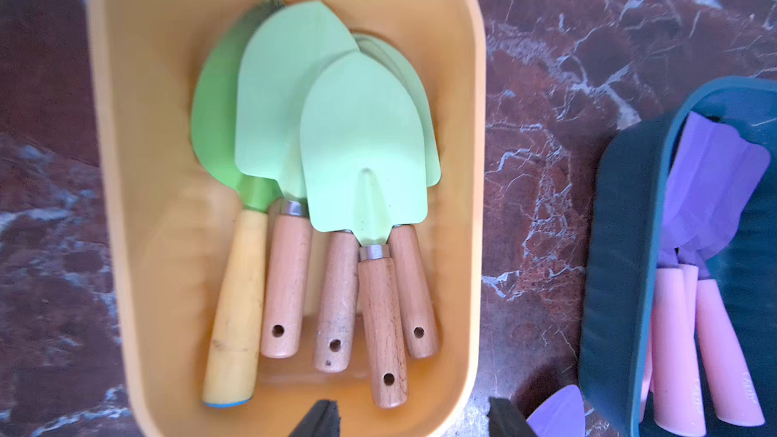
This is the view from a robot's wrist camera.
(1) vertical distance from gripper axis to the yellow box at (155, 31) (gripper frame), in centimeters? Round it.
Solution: up 11
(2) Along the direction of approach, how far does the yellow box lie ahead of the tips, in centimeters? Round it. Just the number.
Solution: 10
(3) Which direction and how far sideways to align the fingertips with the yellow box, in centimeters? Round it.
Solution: left 12
